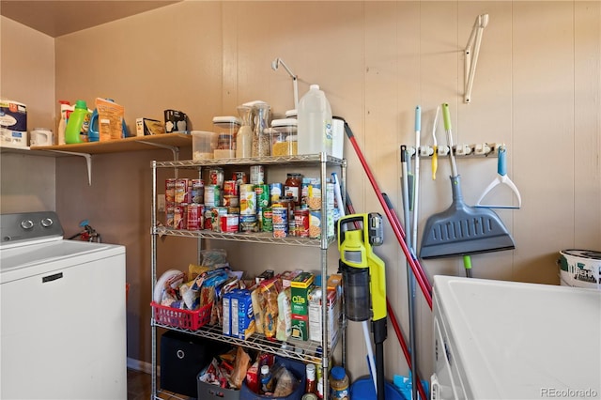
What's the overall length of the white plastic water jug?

About 0.29 m

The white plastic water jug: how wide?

About 0.14 m

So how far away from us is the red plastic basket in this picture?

About 1.51 m

